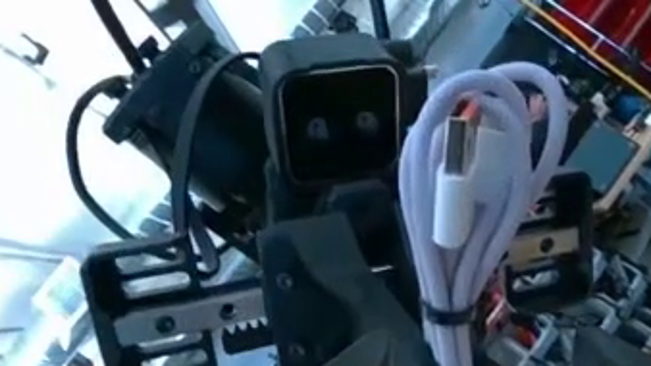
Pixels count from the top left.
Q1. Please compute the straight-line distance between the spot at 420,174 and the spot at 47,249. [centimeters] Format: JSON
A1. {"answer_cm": 403.1}

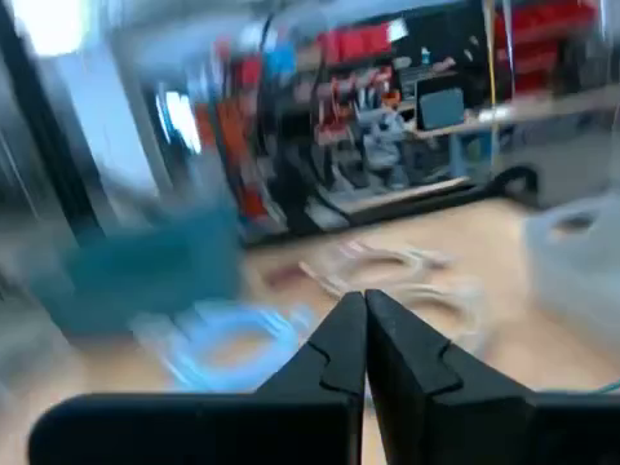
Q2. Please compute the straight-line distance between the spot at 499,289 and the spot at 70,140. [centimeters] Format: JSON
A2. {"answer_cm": 67.9}

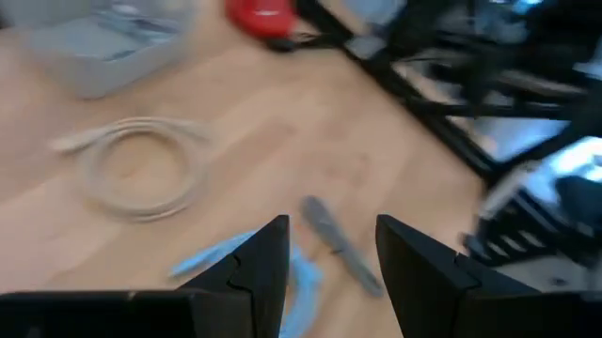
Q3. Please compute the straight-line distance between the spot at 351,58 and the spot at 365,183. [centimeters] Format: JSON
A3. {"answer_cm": 32.9}

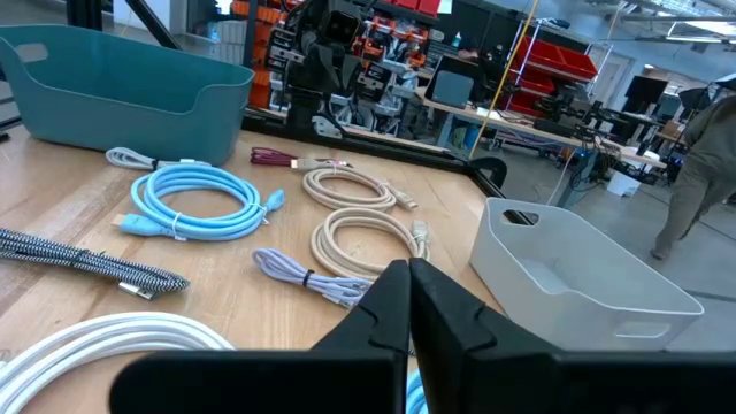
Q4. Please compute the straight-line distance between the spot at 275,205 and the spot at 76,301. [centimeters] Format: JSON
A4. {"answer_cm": 21.8}

